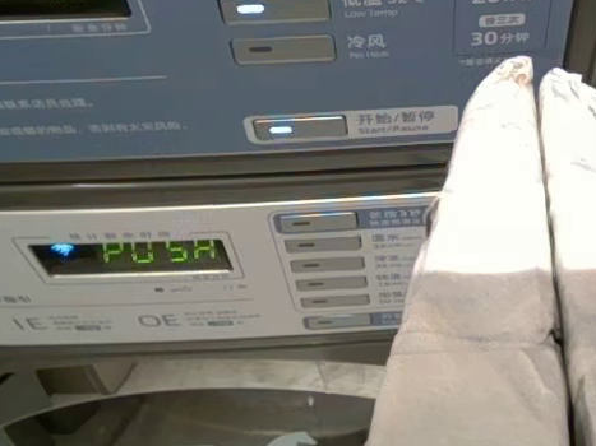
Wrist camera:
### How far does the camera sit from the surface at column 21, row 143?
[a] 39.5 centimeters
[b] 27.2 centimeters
b

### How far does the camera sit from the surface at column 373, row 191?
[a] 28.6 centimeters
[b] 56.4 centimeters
a

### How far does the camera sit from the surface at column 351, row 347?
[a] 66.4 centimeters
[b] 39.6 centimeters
b

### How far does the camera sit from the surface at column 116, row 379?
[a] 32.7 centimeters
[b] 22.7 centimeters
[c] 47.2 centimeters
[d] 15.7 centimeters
c

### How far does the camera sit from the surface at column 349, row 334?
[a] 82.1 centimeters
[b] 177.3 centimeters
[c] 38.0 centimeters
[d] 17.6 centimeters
c

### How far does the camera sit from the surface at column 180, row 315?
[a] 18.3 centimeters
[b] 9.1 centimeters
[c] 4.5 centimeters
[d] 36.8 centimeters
d

